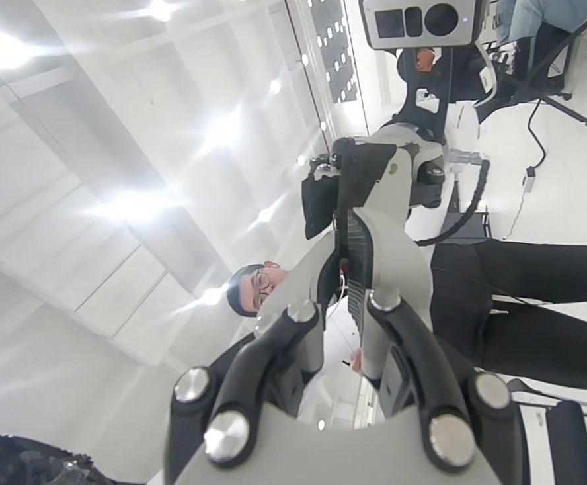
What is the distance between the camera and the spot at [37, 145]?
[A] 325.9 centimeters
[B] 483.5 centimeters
A
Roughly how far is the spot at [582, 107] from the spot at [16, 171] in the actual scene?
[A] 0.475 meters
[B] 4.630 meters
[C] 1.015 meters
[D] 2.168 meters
B
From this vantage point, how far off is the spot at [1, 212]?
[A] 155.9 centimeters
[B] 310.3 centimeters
B
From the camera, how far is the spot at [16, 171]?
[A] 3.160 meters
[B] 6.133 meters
A
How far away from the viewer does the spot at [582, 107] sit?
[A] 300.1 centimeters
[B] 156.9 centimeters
B
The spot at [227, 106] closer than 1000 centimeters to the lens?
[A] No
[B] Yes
B
